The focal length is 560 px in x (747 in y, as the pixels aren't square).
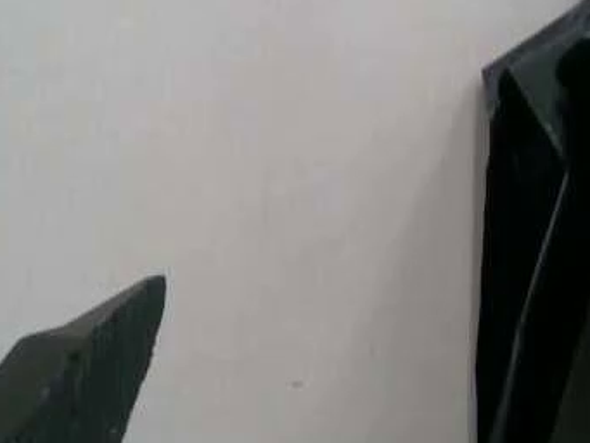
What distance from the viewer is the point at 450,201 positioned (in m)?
0.47

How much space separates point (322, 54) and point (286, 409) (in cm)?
22.1

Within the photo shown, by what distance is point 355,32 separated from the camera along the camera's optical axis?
1.485ft

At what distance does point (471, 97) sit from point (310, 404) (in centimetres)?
23.3

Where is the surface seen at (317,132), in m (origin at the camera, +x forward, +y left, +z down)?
(0.459, -0.019, -0.053)

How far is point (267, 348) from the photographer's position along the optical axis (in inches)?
18.56

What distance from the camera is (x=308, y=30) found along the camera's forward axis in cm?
45.2

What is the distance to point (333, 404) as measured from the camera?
0.48m

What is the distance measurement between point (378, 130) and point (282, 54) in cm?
8.7

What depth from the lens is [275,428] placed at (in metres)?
0.48

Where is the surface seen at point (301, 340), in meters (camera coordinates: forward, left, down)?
(0.471, -0.007, 0.075)

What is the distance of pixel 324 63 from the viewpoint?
17.88 inches

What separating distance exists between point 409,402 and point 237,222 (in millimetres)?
186

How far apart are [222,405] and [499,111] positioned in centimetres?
28.5

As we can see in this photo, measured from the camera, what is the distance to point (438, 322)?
0.47 m

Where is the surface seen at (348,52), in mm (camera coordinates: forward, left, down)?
(454, -43, -99)

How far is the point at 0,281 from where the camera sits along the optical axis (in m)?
0.46

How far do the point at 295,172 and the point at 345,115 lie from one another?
5.3 cm
